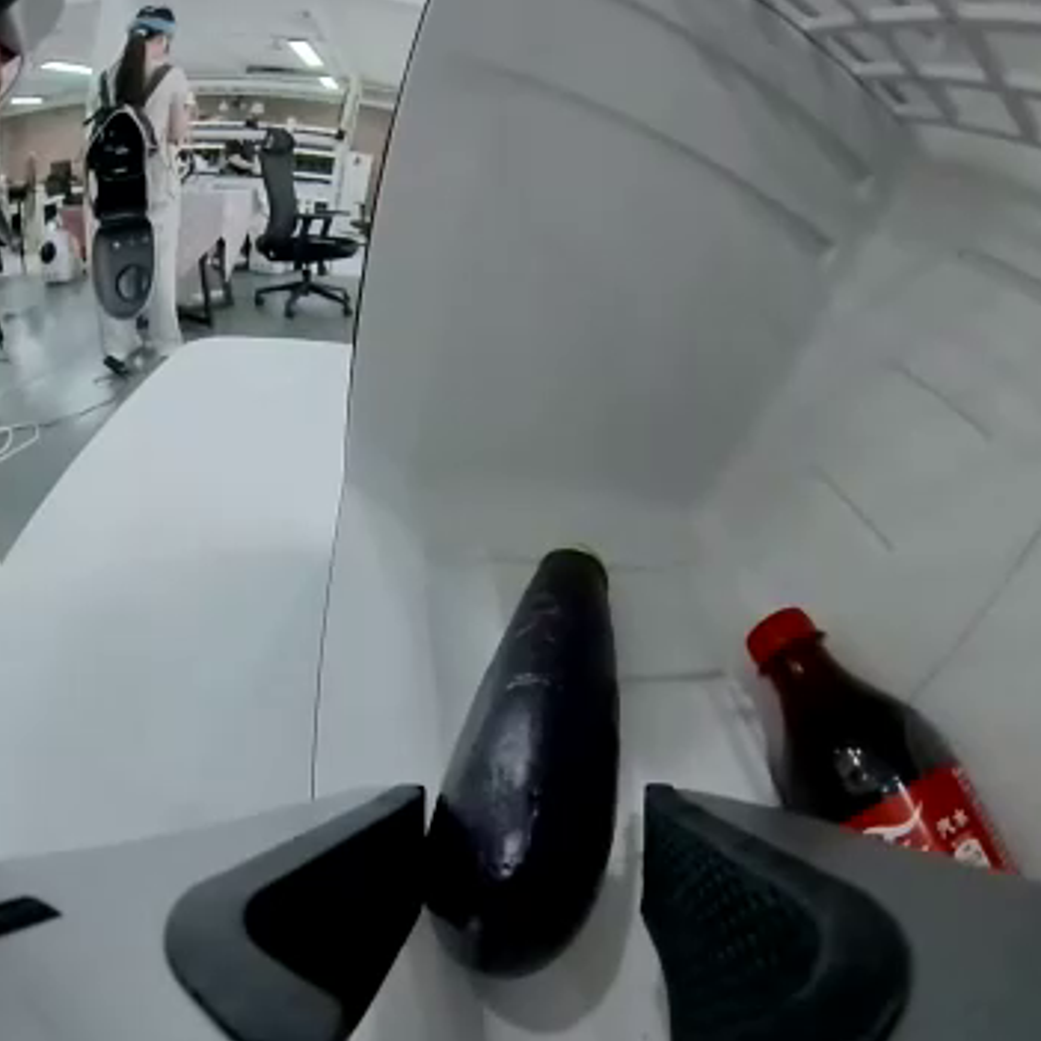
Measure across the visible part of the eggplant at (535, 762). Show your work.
Physical span ≈ 3.6 cm
Opposite edges: (460, 741), (614, 785)
Apparent span = √((614 - 460)² + (785 - 741)²) = 160 px
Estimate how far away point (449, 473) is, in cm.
21.6
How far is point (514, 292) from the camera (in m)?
0.16
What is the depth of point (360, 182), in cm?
301.7
